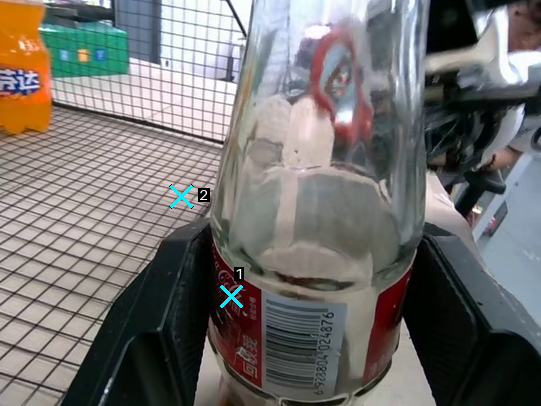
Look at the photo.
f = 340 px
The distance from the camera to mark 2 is 29.6 cm.
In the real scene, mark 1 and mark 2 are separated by 23.8 cm, point to point.
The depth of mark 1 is 7.1 cm.
